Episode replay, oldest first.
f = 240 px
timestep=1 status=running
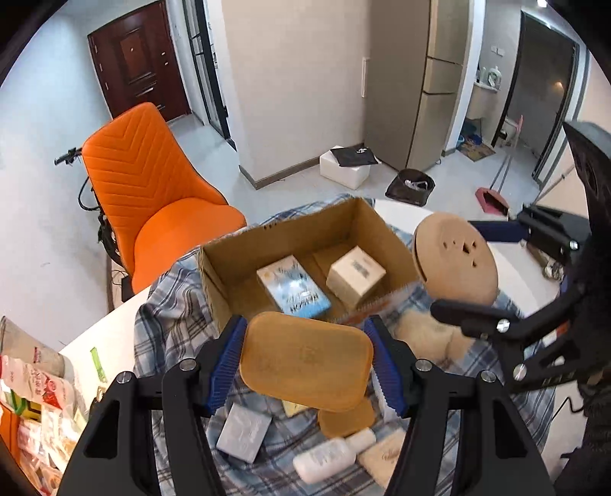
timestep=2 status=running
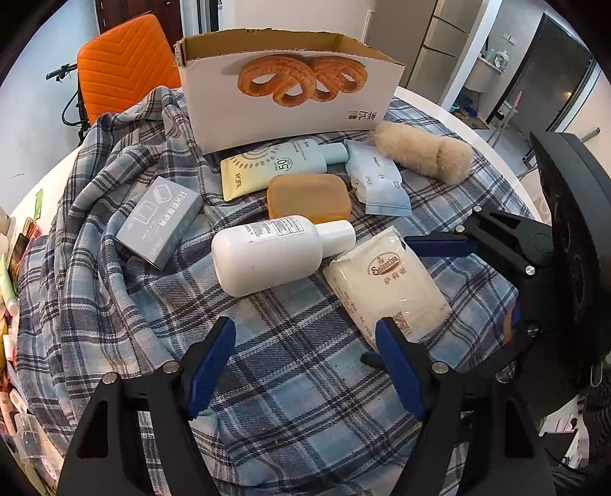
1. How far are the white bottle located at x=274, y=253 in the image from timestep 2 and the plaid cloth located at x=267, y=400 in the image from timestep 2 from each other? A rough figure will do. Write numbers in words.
nine centimetres
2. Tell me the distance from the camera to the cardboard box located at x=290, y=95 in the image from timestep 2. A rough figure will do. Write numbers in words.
seventeen centimetres
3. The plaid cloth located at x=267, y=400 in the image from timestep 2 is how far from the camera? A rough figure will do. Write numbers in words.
twelve centimetres
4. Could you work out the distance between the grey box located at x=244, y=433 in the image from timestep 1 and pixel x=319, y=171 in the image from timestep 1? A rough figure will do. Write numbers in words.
one hundred sixty-eight centimetres
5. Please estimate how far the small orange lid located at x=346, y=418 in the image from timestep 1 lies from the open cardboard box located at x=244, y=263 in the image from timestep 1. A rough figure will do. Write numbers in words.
twenty-two centimetres
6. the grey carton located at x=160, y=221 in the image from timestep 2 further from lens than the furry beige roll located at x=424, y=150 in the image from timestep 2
no
